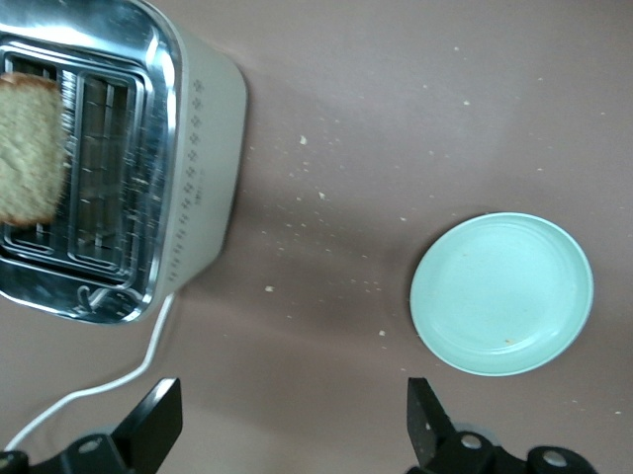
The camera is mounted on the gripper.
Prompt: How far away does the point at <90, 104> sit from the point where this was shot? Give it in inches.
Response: 10.8

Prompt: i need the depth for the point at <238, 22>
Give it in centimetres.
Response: 41.0

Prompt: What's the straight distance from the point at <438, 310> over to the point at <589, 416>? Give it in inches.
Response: 9.6

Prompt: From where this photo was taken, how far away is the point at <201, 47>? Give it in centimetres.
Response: 30.4

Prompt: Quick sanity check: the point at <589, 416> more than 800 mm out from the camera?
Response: nope

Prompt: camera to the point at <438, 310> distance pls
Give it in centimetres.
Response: 45.9

